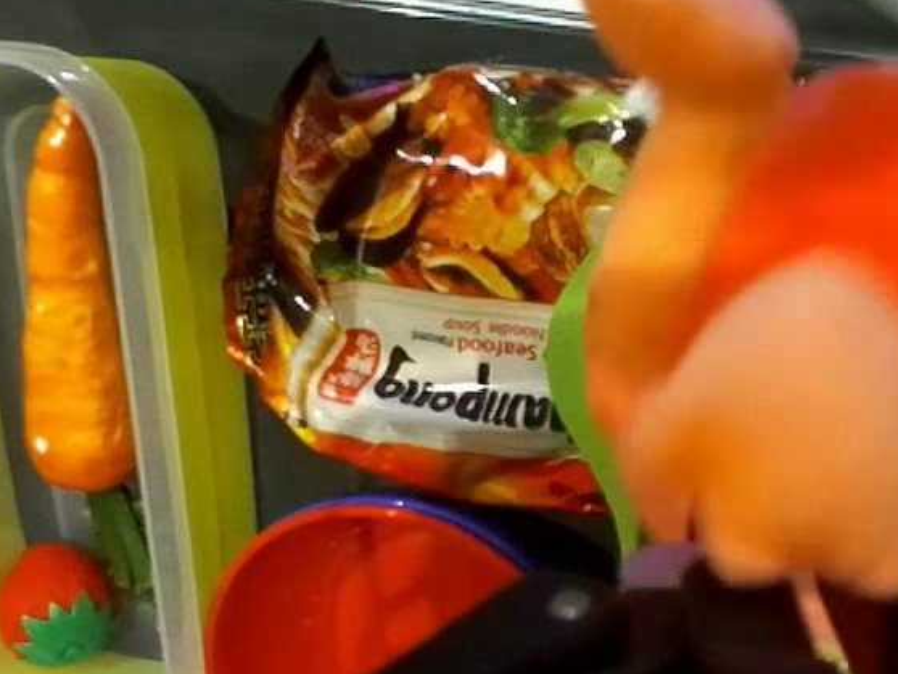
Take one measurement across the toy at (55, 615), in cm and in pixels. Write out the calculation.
Real size: about 4.4 cm
Opposite edges: (55, 544), (55, 665)
Apparent size = 665 - 544 = 121 px
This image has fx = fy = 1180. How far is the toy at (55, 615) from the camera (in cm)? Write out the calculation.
Distance = focal length * real size / apparent size = 1180 * 4.4 / 121 = 42.9 cm
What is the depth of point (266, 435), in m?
0.41
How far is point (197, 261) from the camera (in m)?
0.37
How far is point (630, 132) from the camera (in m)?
0.32
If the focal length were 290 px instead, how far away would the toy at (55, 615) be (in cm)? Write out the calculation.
Distance = focal length * real size / apparent size = 290 * 4.4 / 121 = 10.5 cm
